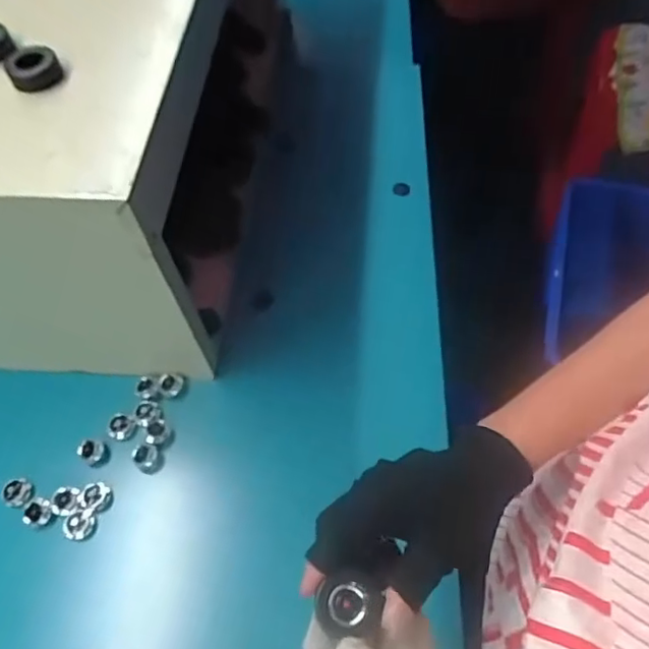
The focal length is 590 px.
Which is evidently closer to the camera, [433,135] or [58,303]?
[58,303]

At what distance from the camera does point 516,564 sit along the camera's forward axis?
0.385 metres

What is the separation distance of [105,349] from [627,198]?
1.153 m

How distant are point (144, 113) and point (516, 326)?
2243mm

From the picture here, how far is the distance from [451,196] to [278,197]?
149.0 centimetres

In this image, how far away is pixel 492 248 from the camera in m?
2.263

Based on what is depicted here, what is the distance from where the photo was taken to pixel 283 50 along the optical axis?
935 millimetres

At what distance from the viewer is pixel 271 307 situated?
0.677 meters

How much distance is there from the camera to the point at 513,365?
2457mm

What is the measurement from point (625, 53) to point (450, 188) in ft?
2.588

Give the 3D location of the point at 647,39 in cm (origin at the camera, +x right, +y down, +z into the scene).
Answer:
(75.9, -67.1, 138.3)

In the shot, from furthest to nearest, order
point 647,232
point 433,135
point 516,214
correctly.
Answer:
point 516,214 > point 433,135 > point 647,232

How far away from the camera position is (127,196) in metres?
0.391

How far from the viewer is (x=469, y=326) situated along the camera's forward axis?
242.4cm

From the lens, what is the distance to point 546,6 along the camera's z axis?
1.205 meters

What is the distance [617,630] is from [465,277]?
2094 millimetres

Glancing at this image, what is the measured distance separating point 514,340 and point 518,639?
7.383 ft

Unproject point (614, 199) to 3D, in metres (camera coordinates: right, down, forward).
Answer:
(0.636, -0.273, 1.290)

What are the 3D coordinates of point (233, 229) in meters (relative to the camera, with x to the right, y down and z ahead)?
(-0.109, -0.114, 0.707)

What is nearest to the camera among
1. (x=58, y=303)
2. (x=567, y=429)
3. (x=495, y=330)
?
(x=567, y=429)

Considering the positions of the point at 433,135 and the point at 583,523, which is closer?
the point at 583,523

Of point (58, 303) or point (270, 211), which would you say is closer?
point (58, 303)

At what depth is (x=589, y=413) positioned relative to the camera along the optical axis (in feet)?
1.220
